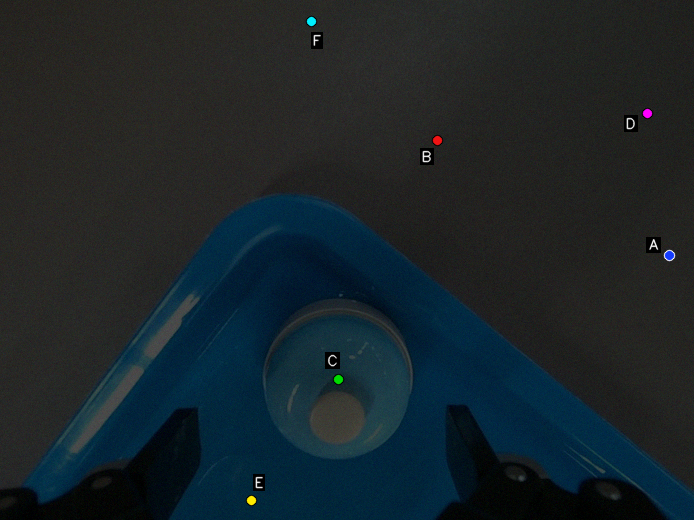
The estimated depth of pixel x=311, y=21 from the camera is 16.5cm.
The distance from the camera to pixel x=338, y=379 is 15.4cm.
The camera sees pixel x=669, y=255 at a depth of 18.7cm.
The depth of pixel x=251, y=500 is 20.3cm.
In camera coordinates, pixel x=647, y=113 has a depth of 17.5cm.
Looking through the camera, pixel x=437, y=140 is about 17.5cm away.
